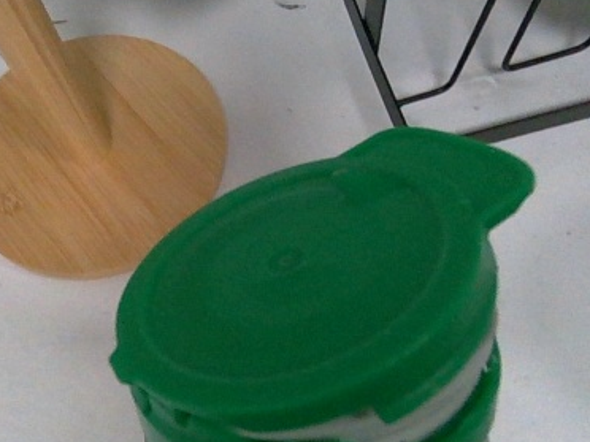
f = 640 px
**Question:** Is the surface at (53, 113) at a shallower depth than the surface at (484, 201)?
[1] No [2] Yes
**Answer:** [1]

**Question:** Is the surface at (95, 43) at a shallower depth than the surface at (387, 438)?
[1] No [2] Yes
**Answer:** [1]

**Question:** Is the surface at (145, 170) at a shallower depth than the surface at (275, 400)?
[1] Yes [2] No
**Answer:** [2]

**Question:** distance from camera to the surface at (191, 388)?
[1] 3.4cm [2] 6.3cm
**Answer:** [2]

